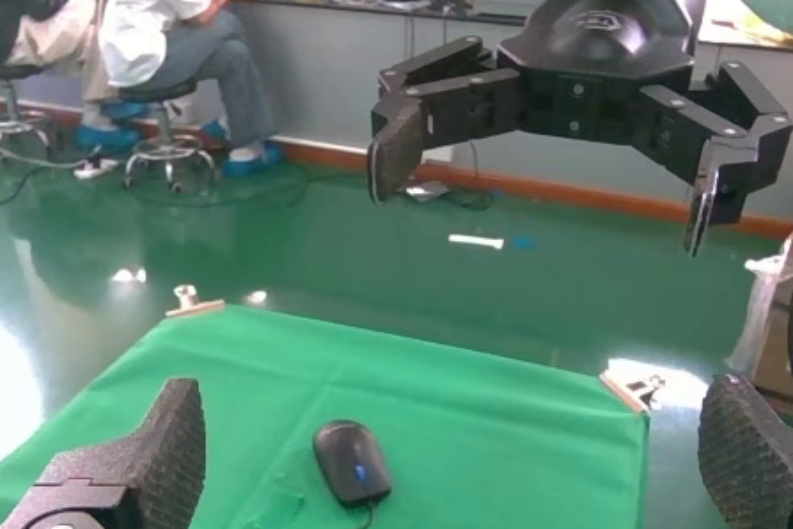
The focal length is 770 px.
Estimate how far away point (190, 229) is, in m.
2.667
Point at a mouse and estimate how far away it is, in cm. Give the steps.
Location: (353, 462)
Edge pixels: (321, 474), (383, 452)
Size in the image = sqrt((383 - 321)**2 + (474 - 452)**2) = 66 px
Actual size ~ 6.0 cm
Depth = focal length * actual size / size in the image = 770 * 6.0 / 66 = 70.0 cm
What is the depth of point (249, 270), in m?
2.453
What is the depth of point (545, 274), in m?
2.513
